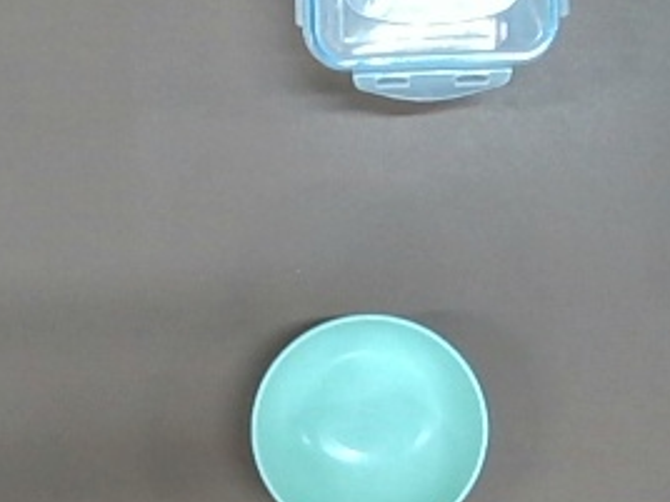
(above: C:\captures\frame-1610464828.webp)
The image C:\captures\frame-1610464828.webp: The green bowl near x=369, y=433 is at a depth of 23.3 inches.
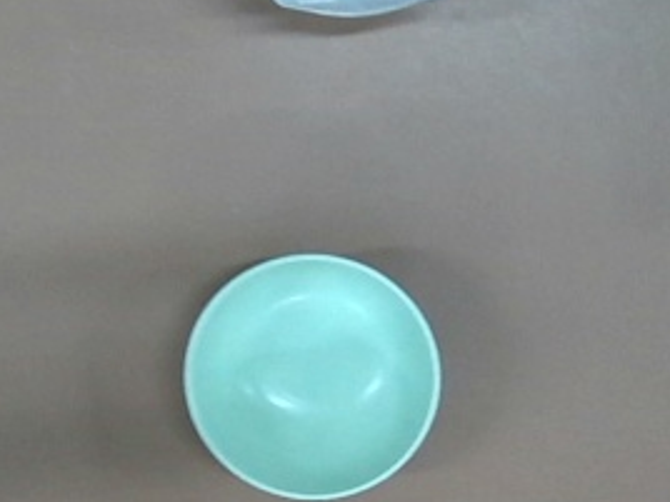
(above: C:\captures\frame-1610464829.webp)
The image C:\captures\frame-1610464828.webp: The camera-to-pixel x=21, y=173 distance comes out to 23.0 inches.
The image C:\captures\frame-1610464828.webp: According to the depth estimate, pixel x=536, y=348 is 23.3 inches from the camera.
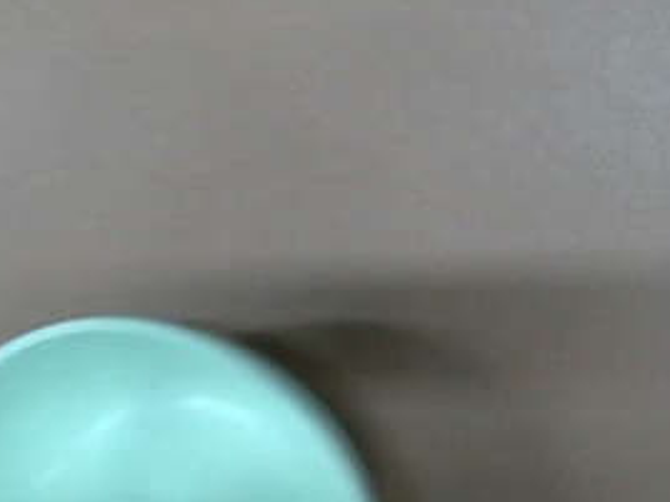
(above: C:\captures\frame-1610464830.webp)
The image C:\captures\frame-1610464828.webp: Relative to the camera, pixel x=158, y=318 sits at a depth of 23.3 inches.
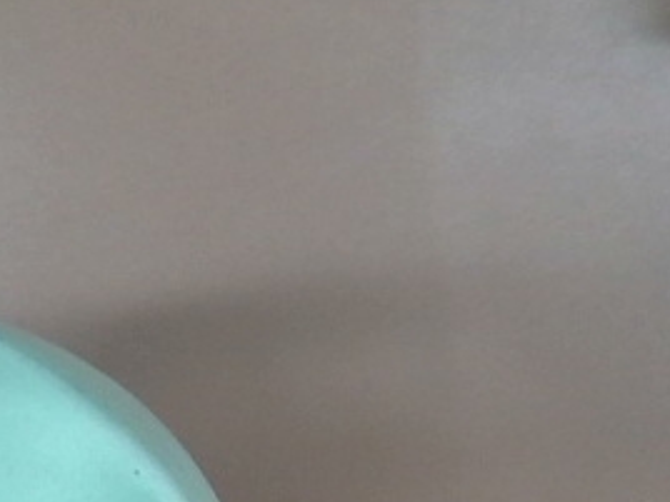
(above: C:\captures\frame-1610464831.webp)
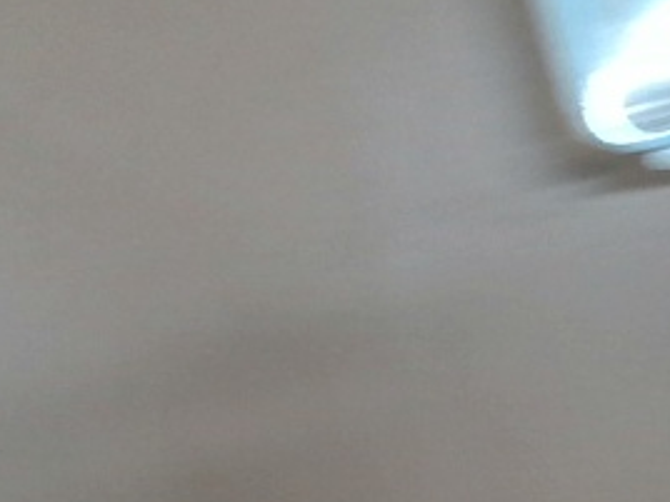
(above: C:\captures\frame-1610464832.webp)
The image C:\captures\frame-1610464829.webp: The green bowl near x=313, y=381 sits 21.8 inches from the camera.
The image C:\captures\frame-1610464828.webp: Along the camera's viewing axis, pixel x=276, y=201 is 23.1 inches out.
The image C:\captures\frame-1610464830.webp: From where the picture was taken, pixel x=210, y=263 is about 11.2 inches away.
